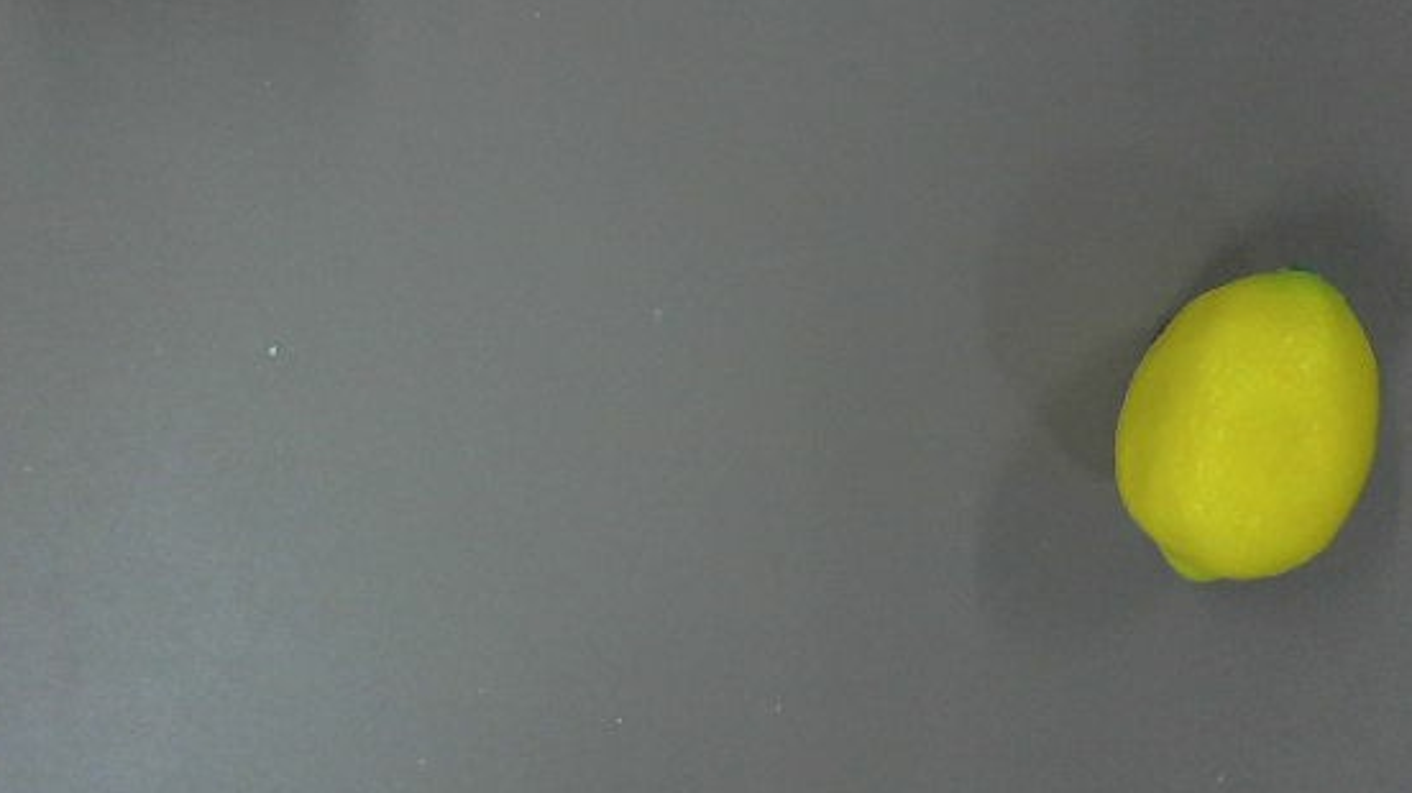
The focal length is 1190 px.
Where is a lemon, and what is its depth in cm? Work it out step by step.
Pixel: (1249, 410)
Edge pixels: (1247, 277), (1247, 576)
Span in the image = 576 - 277 = 299 px
True span: about 8.3 cm
Depth = focal length * true span / span in the image = 1190 * 8.3 / 299 = 33.0 cm
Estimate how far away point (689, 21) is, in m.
0.369
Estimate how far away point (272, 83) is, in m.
0.379
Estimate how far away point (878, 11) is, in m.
0.365
